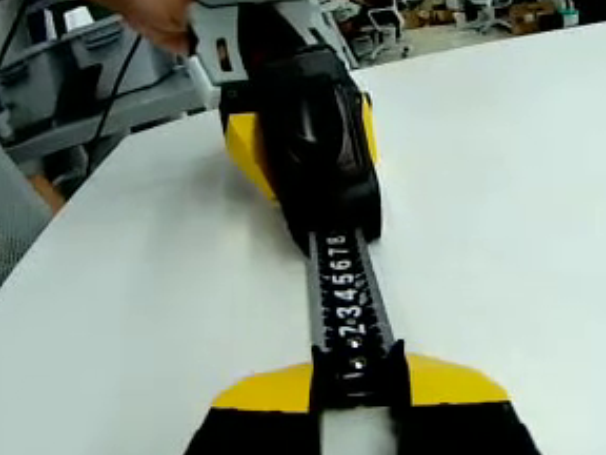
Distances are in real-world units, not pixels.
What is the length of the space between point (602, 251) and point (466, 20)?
5.510 m

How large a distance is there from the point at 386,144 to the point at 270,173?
0.112m

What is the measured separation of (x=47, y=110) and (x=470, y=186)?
1389 millimetres

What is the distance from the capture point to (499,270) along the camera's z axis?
15.9cm

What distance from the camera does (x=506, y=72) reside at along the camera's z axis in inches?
15.67

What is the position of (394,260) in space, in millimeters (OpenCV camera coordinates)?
(38, 14, 185)

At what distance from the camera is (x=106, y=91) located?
1.162 meters

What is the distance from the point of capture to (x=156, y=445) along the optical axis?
0.128m

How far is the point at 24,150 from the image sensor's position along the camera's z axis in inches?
40.85

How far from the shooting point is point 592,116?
0.835 feet

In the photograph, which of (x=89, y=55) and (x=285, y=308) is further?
(x=89, y=55)

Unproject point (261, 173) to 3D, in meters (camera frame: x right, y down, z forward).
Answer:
(-0.021, -0.027, 0.229)

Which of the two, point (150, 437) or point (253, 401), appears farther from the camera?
point (150, 437)

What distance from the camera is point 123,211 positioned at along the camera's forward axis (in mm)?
314

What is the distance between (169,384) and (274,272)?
0.071m

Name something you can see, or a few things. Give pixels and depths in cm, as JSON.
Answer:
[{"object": "case", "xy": [310, 144], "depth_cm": 18.5}, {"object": "blade", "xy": [346, 291], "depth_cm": 15.5}]

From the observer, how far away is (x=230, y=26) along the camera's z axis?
251 mm

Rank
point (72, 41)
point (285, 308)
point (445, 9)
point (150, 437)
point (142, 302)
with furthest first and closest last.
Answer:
point (445, 9) → point (72, 41) → point (142, 302) → point (285, 308) → point (150, 437)
